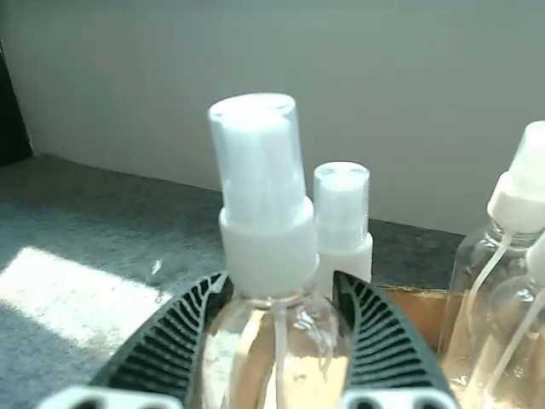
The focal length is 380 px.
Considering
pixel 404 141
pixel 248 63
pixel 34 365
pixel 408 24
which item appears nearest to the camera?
pixel 34 365

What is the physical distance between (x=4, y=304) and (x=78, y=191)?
0.226m

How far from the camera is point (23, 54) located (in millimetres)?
517

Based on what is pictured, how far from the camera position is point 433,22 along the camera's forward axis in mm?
300

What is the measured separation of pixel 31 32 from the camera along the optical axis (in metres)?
0.493

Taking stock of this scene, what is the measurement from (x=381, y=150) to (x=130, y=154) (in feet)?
1.086

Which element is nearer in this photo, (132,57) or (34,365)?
(34,365)

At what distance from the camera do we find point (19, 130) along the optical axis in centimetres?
56.3

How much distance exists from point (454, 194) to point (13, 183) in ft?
1.841

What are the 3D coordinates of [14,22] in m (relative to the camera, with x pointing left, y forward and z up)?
(0.350, 0.498, 0.239)

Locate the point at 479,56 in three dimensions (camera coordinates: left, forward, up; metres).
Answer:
(-0.151, 0.296, 0.114)

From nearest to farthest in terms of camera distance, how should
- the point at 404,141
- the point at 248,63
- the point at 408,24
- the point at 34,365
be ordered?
the point at 34,365, the point at 408,24, the point at 404,141, the point at 248,63

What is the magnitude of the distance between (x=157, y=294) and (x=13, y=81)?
45.5cm

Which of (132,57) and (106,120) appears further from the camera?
(106,120)

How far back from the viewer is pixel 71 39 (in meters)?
0.467

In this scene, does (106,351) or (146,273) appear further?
(146,273)

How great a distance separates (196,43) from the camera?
40.2cm

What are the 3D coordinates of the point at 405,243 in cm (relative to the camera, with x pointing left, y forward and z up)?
(-11.4, 35.3, -3.5)

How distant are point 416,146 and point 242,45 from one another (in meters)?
0.197

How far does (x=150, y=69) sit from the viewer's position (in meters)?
0.441

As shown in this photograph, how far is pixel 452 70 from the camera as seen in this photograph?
30.9cm

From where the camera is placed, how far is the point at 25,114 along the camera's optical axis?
569mm

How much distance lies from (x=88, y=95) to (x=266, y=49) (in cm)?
26.2
